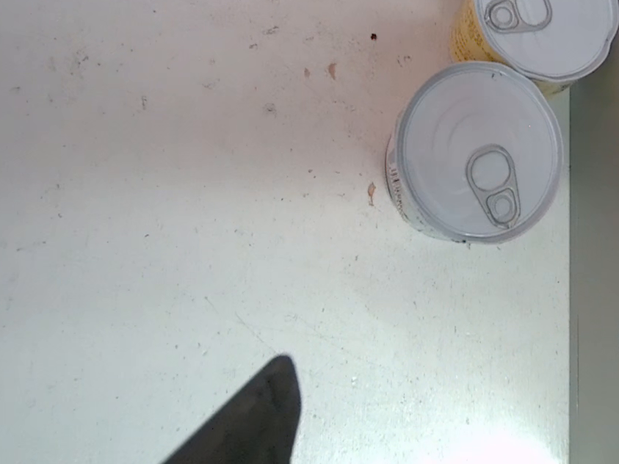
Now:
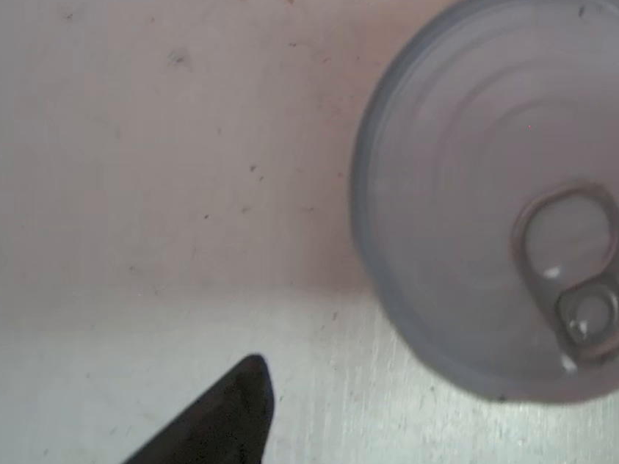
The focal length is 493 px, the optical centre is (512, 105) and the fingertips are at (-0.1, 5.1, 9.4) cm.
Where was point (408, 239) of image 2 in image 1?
[421, 171]
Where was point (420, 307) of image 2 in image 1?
[426, 201]
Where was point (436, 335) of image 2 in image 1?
[434, 212]
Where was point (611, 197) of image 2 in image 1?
[508, 154]
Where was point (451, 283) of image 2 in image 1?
[440, 190]
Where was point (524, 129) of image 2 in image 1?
[469, 124]
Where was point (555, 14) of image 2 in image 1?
[481, 76]
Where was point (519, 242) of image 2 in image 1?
[469, 173]
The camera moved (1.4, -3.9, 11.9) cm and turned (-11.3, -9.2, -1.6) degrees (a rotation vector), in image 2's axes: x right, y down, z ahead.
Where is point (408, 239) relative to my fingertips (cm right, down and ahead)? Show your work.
Same point in image 1: (421, 171)
Lens distortion: small
Corrected for the turn = (421, 171) rotated by (11.3, 9.2, 1.6) degrees = (501, 71)
Shift in y = 71 - 239 = -168 px
Pixels from centre = 71 - 105 = -34 px
Depth = (focal length · move down - pixels from centre · move ahead) / shift = (493 · (-3.9) - (-34) · 11.9) / (-168) = (-1922.7 - (-404.6)) / (-168) = -1518.1 / (-168) = 9.0 cm
Right of the camera ≈ -1.9 cm
Down from the camera ≈ 2.3 cm
From the fingertips = (right, down, depth) - fingertips = (-1.9, 2.3, 9.0) - (-0.1, 5.1, 9.4) = (-1.8, -2.8, -0.4) cm
Between the fingers? no
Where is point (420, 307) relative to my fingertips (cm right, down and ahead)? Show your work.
Same point in image 1: (426, 201)
Lens distortion: small
Corrected for the turn = (426, 201) rotated by (11.3, 9.2, 1.6) degrees = (506, 100)
Shift in y = 100 - 307 = -207 px
Pixels from centre = 100 - 105 = -5 px
Depth = (focal length · move down - pixels from centre · move ahead) / shift = (493 · (-3.9) - (-5) · 11.9) / (-207) = (-1922.7 - (-59.5)) / (-207) = -1863.2 / (-207) = 9.0 cm
Right of the camera ≈ -1.7 cm
Down from the camera ≈ 3.5 cm
From the fingertips = (right, down, depth) - fingertips = (-1.7, 3.5, 9.0) - (-0.1, 5.1, 9.4) = (-1.6, -1.6, -0.4) cm
Between the fingers? maybe
